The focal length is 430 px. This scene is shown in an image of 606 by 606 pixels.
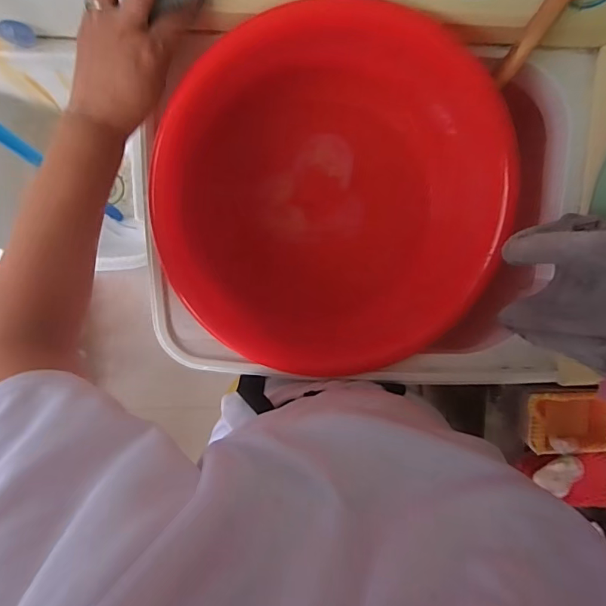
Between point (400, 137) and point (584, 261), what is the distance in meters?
0.251

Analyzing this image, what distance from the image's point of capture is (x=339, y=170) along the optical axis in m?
0.547

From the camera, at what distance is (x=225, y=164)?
491mm

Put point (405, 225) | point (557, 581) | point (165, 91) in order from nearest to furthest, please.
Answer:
point (557, 581)
point (165, 91)
point (405, 225)

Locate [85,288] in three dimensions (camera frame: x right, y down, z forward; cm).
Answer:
(-18.8, -1.3, 36.0)

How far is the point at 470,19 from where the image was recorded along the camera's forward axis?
1.370 feet

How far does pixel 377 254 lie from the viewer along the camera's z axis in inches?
21.51

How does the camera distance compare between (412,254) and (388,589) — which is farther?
(412,254)

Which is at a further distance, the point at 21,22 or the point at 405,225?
the point at 21,22

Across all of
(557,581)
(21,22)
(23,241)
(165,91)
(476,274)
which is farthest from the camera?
(21,22)

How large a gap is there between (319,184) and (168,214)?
0.685 ft

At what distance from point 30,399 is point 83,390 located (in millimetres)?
33

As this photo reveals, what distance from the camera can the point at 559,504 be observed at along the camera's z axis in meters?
0.297

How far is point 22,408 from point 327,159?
42.5cm

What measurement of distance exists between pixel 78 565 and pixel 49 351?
21.1 cm

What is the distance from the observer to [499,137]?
450mm

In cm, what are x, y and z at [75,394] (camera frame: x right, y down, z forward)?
(-14.5, 5.7, 26.7)

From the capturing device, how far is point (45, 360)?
0.328 meters

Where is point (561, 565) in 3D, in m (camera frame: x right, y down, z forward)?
(0.144, 0.146, 0.254)

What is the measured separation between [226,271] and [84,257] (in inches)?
6.99

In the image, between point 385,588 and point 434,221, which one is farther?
point 434,221

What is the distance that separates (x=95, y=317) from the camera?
1192 mm

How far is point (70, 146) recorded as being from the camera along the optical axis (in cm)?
34.4
